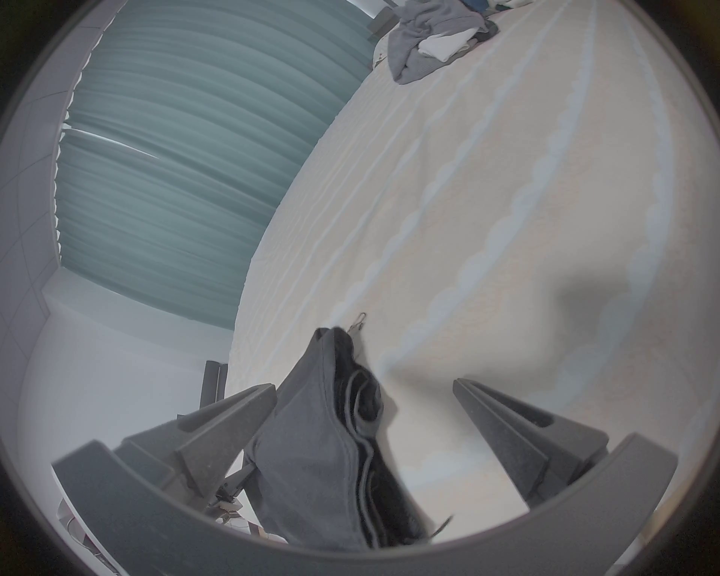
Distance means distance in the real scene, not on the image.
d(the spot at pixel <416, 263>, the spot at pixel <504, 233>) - 65 millimetres.
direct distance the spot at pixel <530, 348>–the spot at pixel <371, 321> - 114 millimetres.
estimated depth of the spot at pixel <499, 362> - 80 millimetres.
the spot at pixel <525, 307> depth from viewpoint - 78 millimetres.
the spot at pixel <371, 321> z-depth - 160 millimetres.
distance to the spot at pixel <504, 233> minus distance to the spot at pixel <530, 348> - 25 millimetres.
